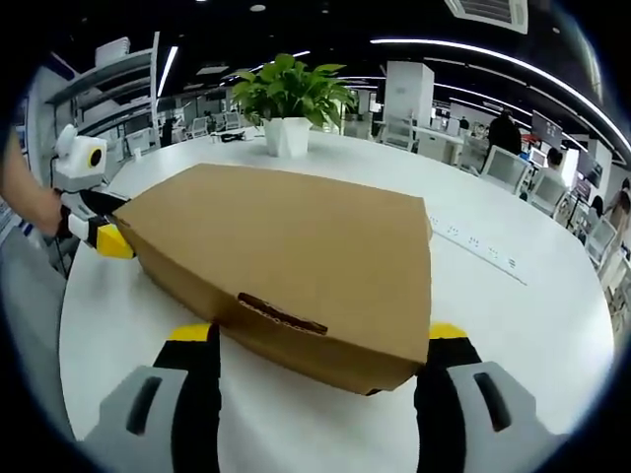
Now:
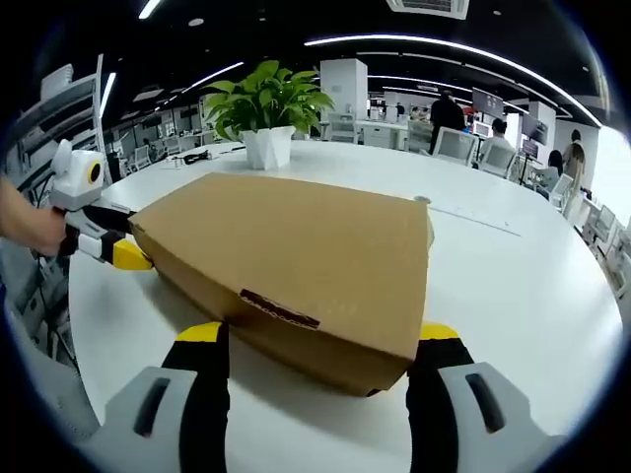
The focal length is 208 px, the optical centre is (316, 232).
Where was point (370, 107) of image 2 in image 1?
[434, 116]
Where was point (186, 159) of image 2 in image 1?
[223, 137]
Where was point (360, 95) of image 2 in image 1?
[424, 101]
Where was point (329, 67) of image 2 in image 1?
[396, 68]
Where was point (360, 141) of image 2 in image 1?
[414, 147]
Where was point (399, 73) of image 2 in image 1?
[466, 85]
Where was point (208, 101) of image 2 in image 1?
[236, 88]
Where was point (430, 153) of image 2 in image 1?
[479, 172]
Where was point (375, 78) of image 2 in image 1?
[441, 87]
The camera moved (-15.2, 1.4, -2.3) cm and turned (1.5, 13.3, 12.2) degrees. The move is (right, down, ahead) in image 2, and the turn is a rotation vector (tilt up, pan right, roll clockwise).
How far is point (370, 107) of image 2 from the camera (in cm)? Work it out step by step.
Same point in image 1: (434, 116)
Lens distortion: too large to triangulate
Depth by eye ≈ 496.9 cm
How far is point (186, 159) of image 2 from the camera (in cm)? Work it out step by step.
Same point in image 1: (223, 137)
Lens distortion: too large to triangulate
Depth by eye ≈ 81.1 cm
